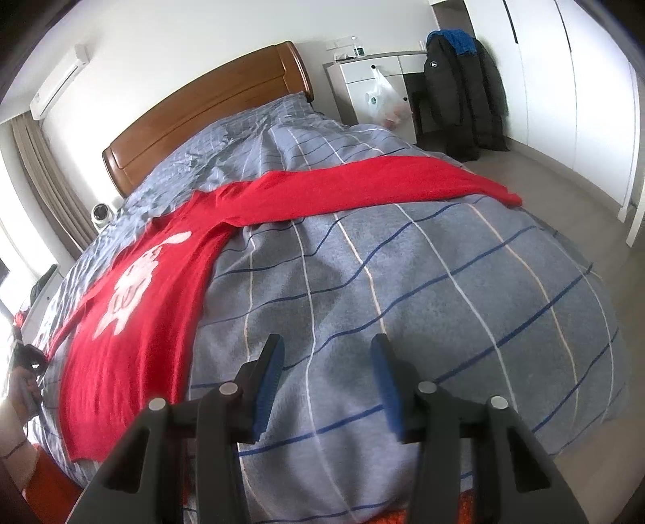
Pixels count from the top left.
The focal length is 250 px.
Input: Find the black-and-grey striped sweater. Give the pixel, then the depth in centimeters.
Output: No black-and-grey striped sweater in this image
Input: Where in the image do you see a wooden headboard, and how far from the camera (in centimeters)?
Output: column 202, row 105, 128.7 centimeters
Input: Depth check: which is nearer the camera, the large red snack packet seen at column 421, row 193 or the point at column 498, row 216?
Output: No large red snack packet visible
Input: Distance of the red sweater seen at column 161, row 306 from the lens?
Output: 20.9 centimeters
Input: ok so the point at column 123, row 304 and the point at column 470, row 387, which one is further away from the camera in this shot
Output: The point at column 123, row 304
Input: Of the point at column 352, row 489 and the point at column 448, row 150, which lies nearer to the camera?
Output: The point at column 352, row 489
